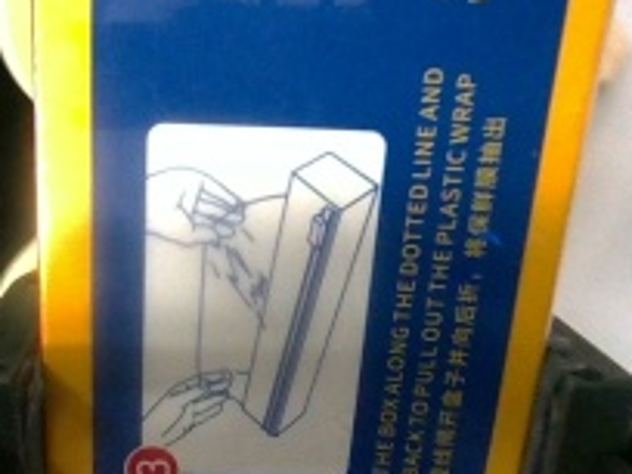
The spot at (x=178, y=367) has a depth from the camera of 7.5 centimetres.
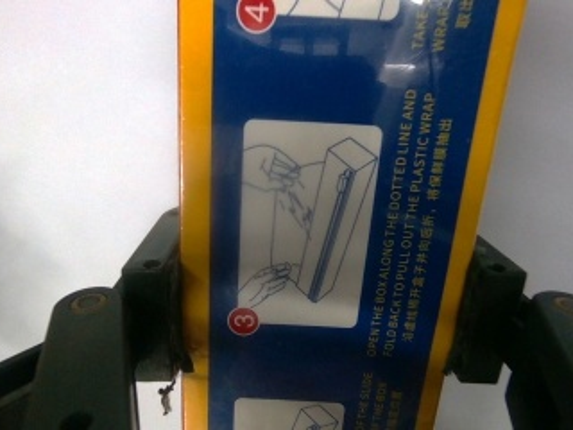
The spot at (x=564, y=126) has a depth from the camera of 12.4 centimetres.
